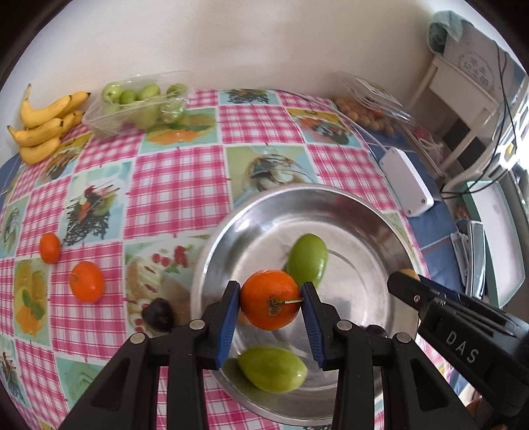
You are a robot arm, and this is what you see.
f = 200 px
In this image, the depth of the orange at (265, 291) is roughly 4.2 in.
Comparing how far the metal plate at (256, 237) and the green mango at (274, 369) are from the camera, the farther is the metal plate.
The physical width of the orange at (265, 291) comes out to 1.4 in.
The direct distance between the orange at (265, 291) and the green mango at (274, 369) works out to 2.9 in.
